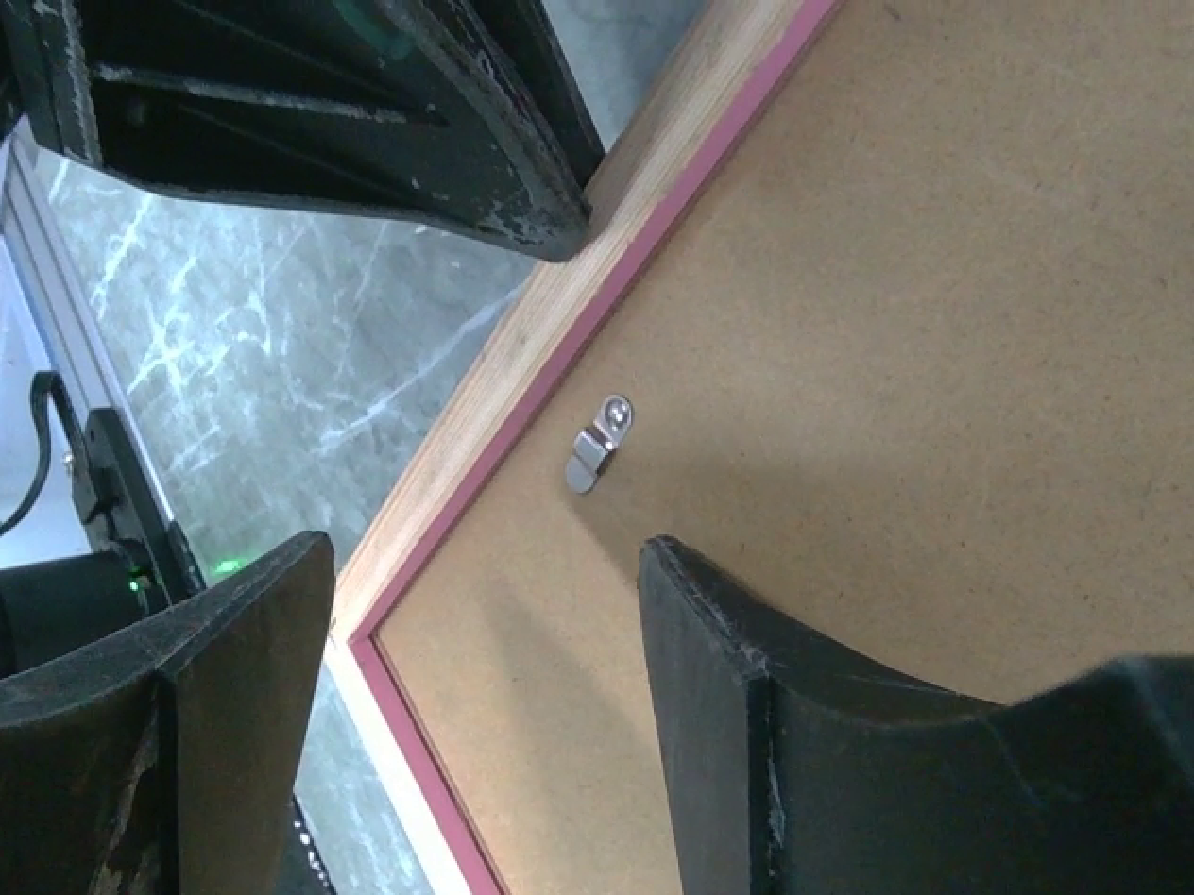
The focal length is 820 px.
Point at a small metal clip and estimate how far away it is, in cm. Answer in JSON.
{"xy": [599, 439], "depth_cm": 16.5}
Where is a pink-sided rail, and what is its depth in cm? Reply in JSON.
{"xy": [771, 70], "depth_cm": 12.7}
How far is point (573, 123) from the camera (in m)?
0.139
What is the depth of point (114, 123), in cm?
12.0
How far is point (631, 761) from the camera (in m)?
0.168
